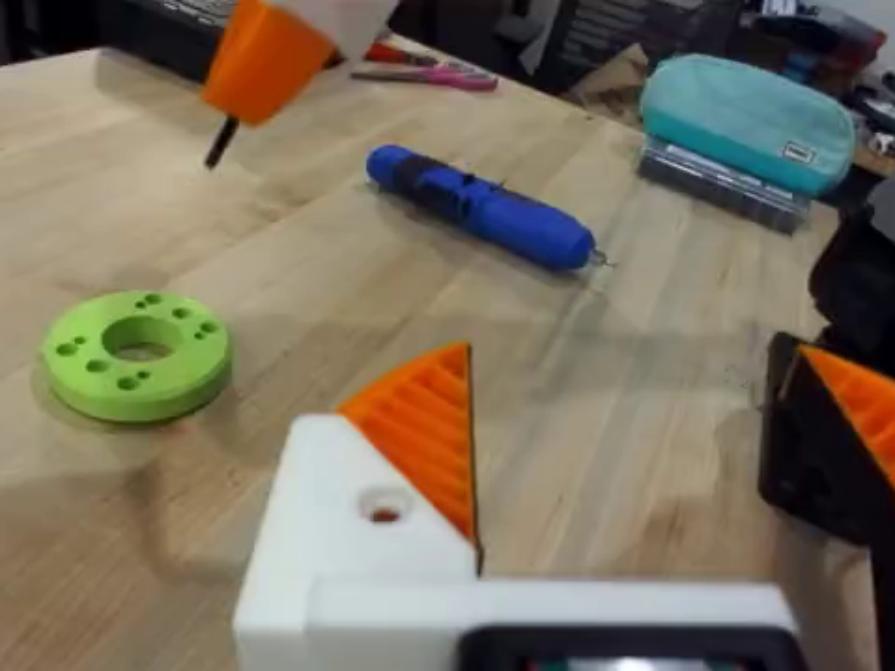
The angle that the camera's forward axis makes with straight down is 53 degrees.
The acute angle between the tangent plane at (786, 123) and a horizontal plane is 42 degrees.
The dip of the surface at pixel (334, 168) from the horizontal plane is 0 degrees.
